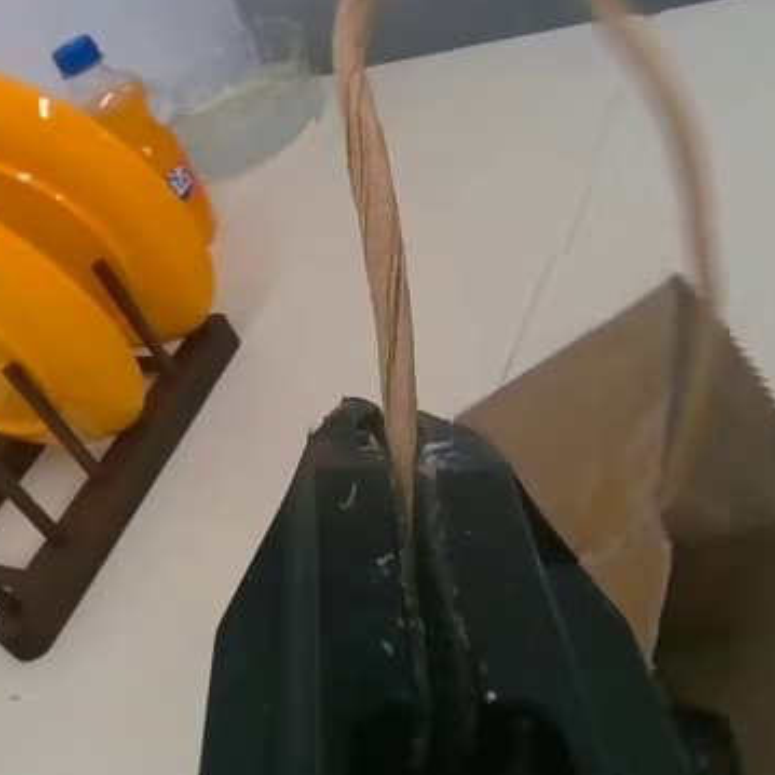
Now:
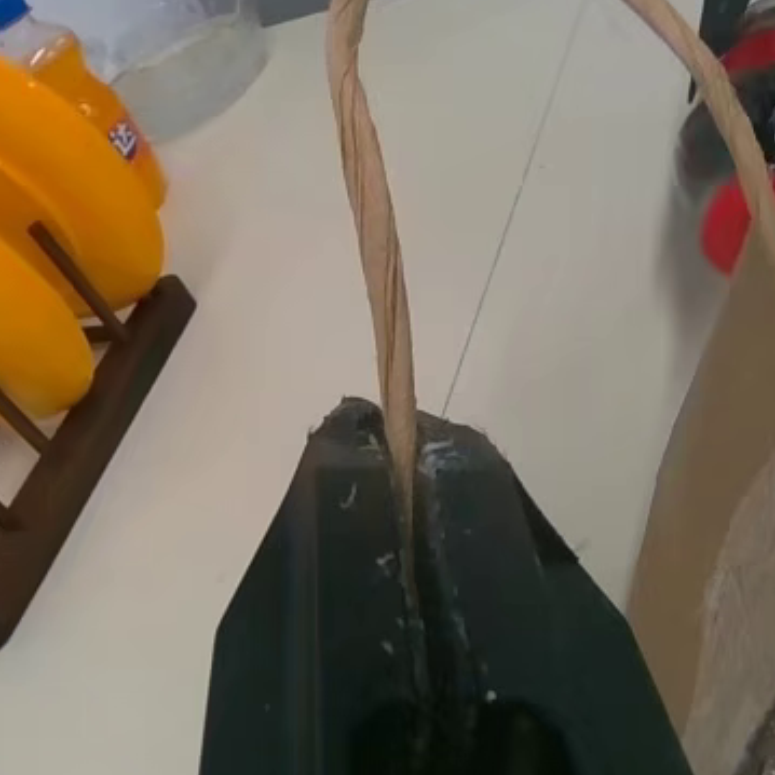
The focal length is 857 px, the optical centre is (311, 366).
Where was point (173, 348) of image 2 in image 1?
[216, 381]
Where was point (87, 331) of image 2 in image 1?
[139, 360]
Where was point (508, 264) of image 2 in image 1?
[536, 320]
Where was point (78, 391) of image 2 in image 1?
[128, 419]
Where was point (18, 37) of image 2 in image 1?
[89, 83]
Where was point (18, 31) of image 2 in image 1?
[90, 77]
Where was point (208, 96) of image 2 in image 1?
[261, 140]
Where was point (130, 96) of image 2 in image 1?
[187, 137]
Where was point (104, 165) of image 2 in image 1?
[161, 204]
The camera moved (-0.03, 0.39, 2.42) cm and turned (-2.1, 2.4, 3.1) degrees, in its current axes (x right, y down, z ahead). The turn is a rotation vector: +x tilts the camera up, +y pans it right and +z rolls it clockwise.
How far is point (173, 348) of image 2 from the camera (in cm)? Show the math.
In image 1: (216, 381)
Lens distortion: small
Corrected for the turn = (216, 381) rotated by (2.1, -2.4, -3.1) degrees = (180, 356)
Disparity in y = 356 - 348 = 8 px, too small to triangulate
Depth ≈ 44.5 cm
